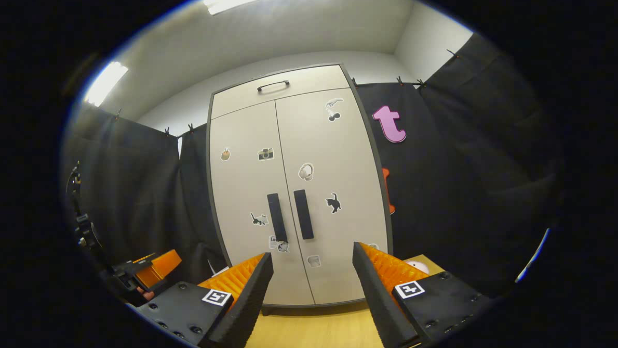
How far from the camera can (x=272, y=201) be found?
0.426 metres

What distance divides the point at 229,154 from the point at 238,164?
51 millimetres

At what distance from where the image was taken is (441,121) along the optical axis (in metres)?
0.785

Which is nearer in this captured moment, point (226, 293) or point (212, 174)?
point (226, 293)

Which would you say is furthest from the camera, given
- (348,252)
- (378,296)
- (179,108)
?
(179,108)

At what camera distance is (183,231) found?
84.1cm

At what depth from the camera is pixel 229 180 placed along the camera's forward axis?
481 mm

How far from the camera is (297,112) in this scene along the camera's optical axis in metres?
0.489

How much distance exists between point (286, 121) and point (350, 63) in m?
1.643

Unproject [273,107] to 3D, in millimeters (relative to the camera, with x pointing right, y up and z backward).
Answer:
(-117, 252, -503)

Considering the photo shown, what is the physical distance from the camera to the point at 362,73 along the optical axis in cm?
139.3

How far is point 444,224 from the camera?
2.387 ft

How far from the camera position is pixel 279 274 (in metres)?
0.433

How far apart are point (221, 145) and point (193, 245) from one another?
93.4 centimetres

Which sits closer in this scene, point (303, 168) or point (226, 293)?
point (226, 293)

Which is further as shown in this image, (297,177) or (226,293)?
(297,177)

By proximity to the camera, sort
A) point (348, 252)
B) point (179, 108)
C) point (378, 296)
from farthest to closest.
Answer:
point (179, 108) → point (348, 252) → point (378, 296)

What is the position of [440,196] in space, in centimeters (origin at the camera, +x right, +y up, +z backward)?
(80.1, -14.6, -76.4)

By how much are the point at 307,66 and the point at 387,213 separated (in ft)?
2.142

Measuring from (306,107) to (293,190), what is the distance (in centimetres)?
29.5

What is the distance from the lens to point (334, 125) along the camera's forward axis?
468mm

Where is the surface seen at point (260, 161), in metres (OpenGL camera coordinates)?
(-0.143, 0.043, -0.478)

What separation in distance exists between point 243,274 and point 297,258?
0.389 meters
